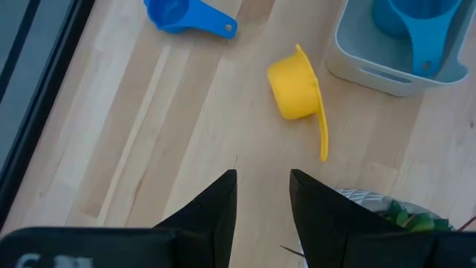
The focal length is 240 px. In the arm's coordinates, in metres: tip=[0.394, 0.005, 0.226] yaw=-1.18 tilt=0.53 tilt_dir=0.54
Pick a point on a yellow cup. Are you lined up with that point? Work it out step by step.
Yellow cup: pixel (297, 93)
Spot straight below the gripper: (263, 179)
Error right in the image ≈ 0.043 m
Error up in the image ≈ 0.099 m
Image right, in the arm's axes = (cos(yaw), sin(yaw)) = (cos(-1.18), sin(-1.18)) = (0.381, -0.925)
Image up, in the arm's axes = (-sin(yaw), cos(yaw)) = (0.925, 0.381)
Move = error right · image right + error up · image up = 0.043 · (0.381, -0.925) + 0.099 · (0.925, 0.381) = (0.108, -0.002) m
New position = tip + move = (0.394, 0.005) + (0.108, -0.002) = (0.502, 0.003) m
Distance to move = √(0.108² + (-0.002)²) = 0.108 m
Lined up (within 0.02 m)? 0.108 ≥ 0.02, so no
